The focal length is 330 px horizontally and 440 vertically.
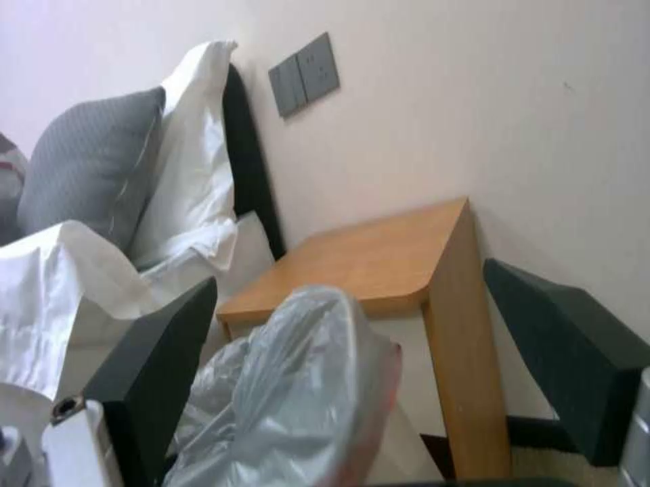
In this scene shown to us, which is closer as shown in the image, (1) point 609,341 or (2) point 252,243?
(1) point 609,341

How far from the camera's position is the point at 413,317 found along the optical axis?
1.353 feet

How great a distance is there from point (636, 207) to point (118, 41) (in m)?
1.331

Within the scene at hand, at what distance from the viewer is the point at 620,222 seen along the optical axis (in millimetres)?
539

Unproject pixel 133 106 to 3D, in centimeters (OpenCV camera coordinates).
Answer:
(-39.3, -21.2, 66.8)

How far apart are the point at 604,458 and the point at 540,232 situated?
623mm

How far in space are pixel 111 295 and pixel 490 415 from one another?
647 mm

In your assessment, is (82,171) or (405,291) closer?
(405,291)

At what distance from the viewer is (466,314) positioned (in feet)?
1.753

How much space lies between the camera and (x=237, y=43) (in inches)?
31.93

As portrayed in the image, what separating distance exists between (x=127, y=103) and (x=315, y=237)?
45.9 cm

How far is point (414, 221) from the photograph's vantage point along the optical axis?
628 millimetres

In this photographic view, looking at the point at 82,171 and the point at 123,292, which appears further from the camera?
the point at 82,171

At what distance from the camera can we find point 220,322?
648 millimetres

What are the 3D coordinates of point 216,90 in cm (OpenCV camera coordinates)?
(-26.1, -27.6, 78.4)

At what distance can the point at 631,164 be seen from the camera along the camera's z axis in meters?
0.512

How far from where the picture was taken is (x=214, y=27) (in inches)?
32.84

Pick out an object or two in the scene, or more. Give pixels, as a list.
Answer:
- pinkish-red band (379, 406)
